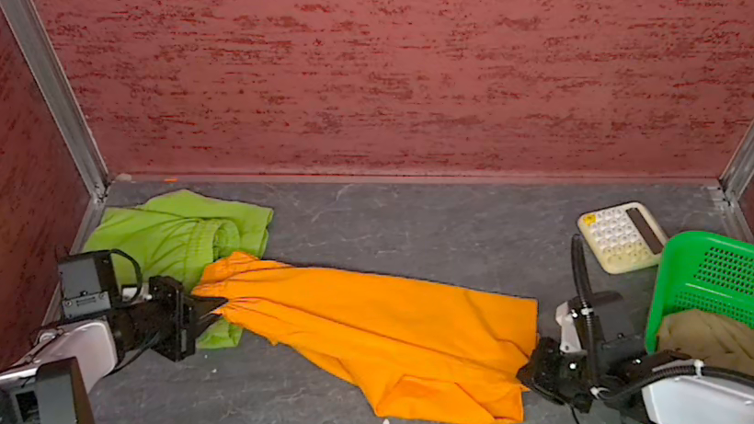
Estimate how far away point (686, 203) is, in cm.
122.5
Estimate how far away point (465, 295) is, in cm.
107.0
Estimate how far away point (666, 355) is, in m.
0.705
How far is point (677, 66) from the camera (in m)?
1.096
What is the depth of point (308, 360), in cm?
97.4
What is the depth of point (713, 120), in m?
1.188
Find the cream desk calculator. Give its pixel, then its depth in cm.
(623, 238), 113.9 cm
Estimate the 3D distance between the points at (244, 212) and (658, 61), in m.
0.742
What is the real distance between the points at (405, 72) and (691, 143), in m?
0.554
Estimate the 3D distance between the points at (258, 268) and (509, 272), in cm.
41.0
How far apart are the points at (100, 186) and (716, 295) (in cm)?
111.4
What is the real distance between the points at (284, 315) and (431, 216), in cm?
38.1
